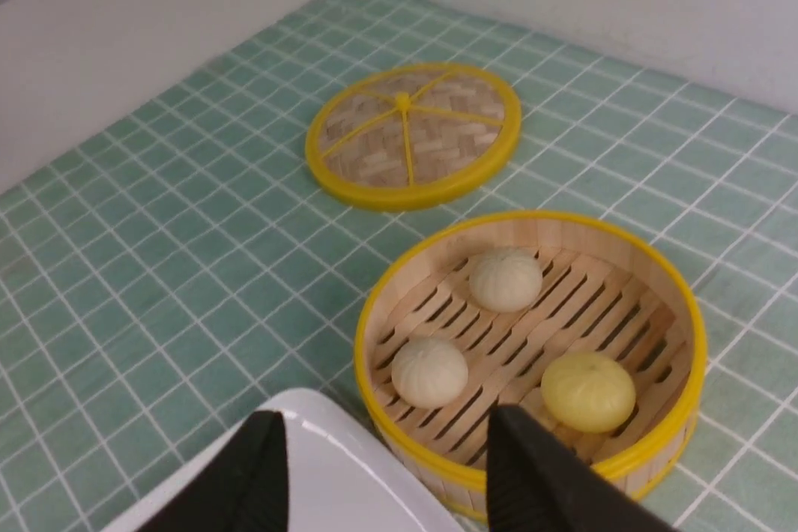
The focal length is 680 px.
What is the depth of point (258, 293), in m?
0.630
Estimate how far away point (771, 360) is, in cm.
46.7
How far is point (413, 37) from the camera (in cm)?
88.5
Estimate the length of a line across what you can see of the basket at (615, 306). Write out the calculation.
Real span ≈ 22.0 cm
Edge pixels: (358, 384), (705, 337)
Span in pixels = √((705 − 358)² + (384 − 337)²) = 350 px
